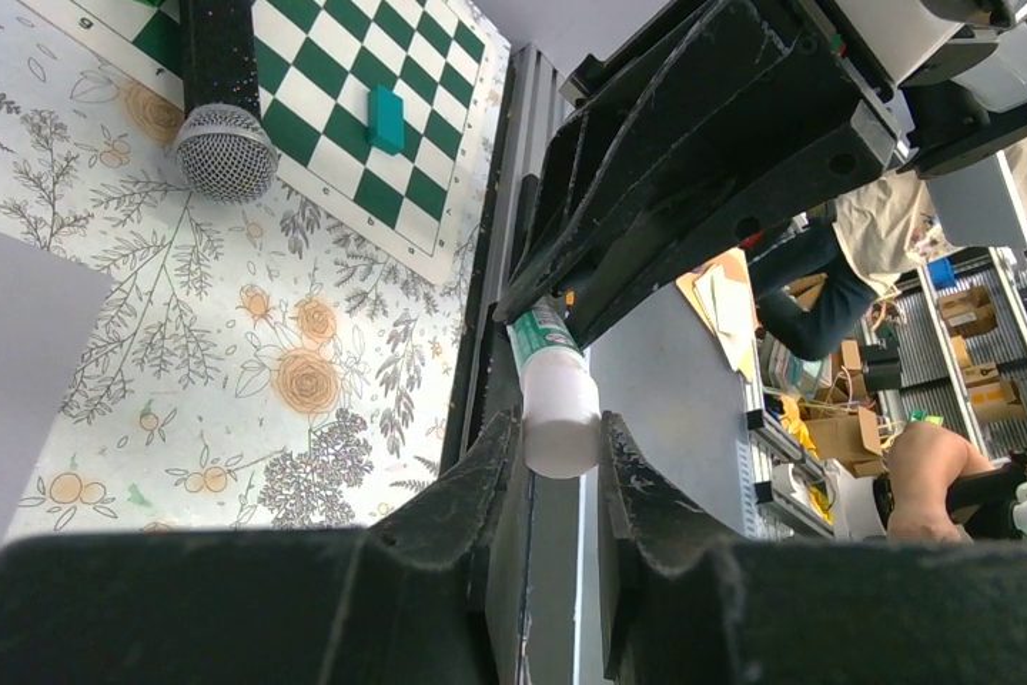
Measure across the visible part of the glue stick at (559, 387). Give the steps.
True span: about 1.9 cm
Edge pixels: (522, 393), (594, 383)
Span in pixels = sqrt((594 - 522)^2 + (393 - 383)^2) = 73 px
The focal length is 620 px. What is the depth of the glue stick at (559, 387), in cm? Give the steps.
Distance = focal length * true span / span in pixels = 620 * 1.9 / 73 = 16.1 cm
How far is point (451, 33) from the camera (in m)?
0.600
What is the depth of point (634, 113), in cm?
17.8
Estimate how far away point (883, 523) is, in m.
1.006
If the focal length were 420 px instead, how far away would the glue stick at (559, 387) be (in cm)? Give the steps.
Distance = focal length * true span / span in pixels = 420 * 1.9 / 73 = 10.9 cm
